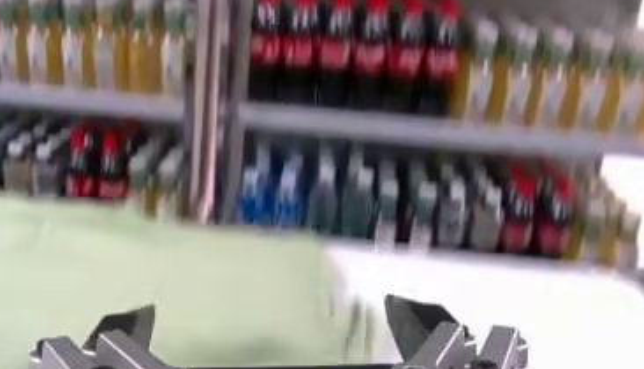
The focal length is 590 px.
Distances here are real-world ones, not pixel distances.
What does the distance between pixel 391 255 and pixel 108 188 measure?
0.922 metres

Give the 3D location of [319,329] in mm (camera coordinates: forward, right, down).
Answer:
(412, -3, 102)

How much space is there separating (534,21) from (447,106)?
286 mm

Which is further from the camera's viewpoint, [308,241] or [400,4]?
[400,4]

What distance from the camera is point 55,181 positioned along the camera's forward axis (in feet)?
4.182

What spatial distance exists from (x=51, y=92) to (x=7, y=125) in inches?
11.60

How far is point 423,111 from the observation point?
123.8 centimetres

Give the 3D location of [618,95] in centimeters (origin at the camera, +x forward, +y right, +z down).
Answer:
(120.5, 57.4, -17.3)

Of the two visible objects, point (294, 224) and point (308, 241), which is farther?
point (294, 224)

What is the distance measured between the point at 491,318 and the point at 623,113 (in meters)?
0.926

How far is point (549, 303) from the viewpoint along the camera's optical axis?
0.489 metres

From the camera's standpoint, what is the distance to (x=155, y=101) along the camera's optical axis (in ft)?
3.896

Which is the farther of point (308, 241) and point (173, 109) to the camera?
point (173, 109)

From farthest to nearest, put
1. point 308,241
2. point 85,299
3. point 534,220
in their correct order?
point 534,220
point 308,241
point 85,299

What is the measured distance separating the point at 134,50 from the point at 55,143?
0.317 meters

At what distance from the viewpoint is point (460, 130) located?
47.63 inches

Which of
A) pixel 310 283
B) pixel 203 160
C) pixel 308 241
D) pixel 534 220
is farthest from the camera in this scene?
pixel 534 220

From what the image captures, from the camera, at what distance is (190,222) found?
121.7 cm

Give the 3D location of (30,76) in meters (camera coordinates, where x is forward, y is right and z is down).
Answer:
(1.200, -0.629, -0.234)

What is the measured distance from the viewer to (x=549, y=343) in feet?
1.436

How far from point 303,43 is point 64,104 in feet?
1.714

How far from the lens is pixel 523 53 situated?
46.42 inches

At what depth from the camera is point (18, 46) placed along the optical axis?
3.861 feet
